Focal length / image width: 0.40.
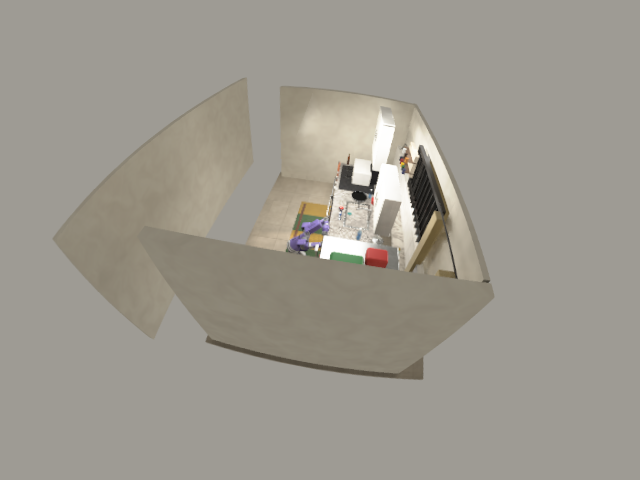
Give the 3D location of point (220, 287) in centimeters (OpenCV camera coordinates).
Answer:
(-95.6, 45.6, 229.7)

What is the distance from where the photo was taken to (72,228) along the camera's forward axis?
75.16 inches

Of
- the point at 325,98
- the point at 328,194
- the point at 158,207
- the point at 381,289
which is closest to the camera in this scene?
the point at 381,289

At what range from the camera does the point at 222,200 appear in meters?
5.941

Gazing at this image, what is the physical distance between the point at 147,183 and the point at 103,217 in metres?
0.965

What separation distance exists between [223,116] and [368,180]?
3.568m

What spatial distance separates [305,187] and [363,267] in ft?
17.031

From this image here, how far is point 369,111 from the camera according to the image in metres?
5.277

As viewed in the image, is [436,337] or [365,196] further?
[365,196]

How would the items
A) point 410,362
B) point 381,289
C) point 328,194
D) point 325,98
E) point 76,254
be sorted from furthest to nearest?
point 328,194
point 325,98
point 410,362
point 76,254
point 381,289

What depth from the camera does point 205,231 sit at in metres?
5.339

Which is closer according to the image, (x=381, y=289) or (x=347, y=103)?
(x=381, y=289)

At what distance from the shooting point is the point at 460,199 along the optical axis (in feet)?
8.521

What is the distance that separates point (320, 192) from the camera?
6660mm

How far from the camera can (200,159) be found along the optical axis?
4.548m

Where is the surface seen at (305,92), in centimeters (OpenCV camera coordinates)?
(-33.2, -337.3, 516.3)

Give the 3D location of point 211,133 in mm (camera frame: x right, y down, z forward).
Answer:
(-2279, -2237, 4708)

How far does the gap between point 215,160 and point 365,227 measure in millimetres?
3559

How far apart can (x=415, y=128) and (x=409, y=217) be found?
2.172 m

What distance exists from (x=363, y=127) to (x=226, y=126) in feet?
10.597

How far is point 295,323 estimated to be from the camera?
102.49 inches

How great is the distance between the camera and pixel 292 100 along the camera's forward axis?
535.0 cm

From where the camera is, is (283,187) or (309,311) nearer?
(309,311)
